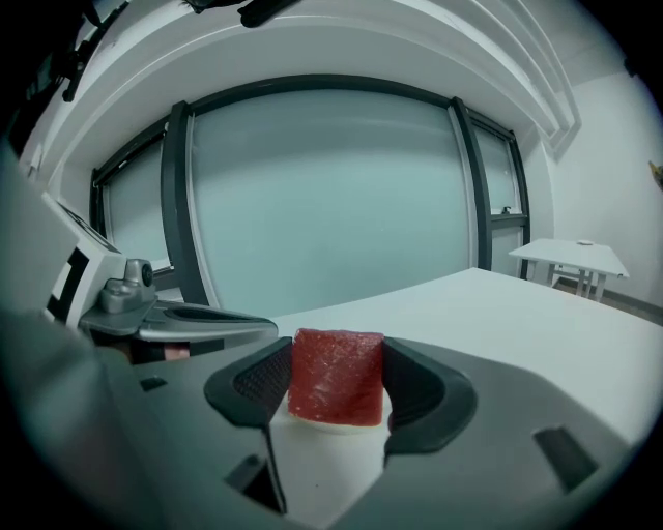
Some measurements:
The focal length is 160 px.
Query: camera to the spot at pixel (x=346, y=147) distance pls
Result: 63.8 cm
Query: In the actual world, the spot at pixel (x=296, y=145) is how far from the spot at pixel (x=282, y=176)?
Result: 16.4 cm
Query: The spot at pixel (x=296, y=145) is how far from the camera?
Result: 60.1 cm
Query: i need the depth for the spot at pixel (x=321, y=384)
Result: 8.3 cm
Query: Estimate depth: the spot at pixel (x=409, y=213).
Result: 74.7 cm
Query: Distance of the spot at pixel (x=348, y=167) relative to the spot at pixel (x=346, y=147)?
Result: 10.2 cm
